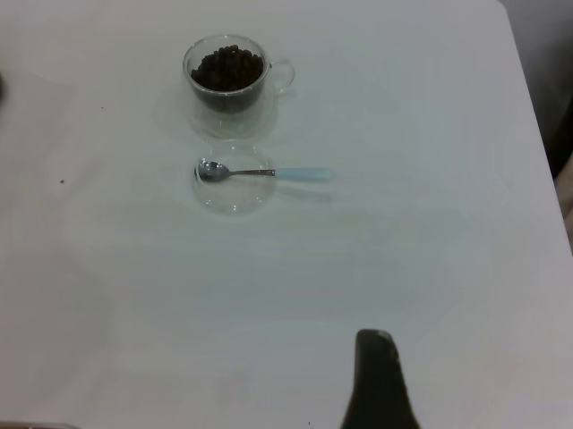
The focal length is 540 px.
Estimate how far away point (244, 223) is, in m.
0.55
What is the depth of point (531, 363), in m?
0.47
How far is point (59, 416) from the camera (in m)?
0.45
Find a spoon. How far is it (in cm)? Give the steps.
Position in the image: (211, 172)
Edge pixels: (195, 169), (327, 180)
Apparent size = sqrt((327 - 195)^2 + (180 - 169)^2) = 132 px
Physical size: about 13.9 cm
Depth = focal length * physical size / apparent size = 540 * 13.9 / 132 = 56.9 cm
